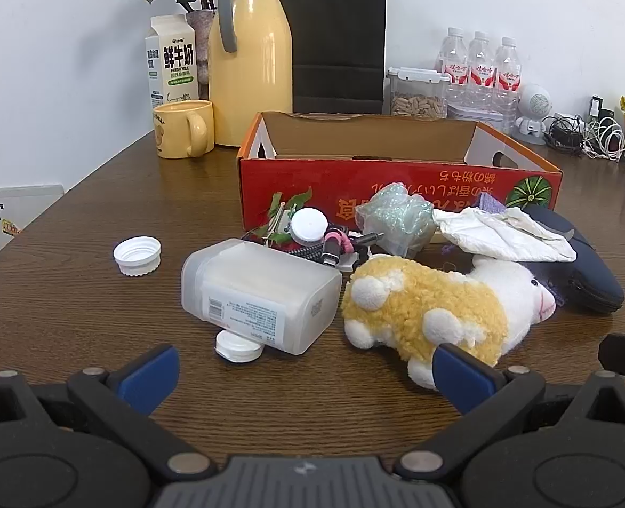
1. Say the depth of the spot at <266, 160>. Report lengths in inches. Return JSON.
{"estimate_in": 13}
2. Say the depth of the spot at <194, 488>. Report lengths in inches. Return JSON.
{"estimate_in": 2}
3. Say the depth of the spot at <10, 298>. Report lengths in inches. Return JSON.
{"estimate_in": 11}
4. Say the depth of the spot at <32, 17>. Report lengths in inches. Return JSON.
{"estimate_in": 27}
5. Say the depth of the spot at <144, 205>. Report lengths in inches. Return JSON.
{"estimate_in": 17}
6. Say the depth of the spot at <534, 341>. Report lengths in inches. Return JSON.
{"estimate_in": 10}
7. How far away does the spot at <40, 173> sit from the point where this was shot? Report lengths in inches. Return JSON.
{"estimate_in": 36}
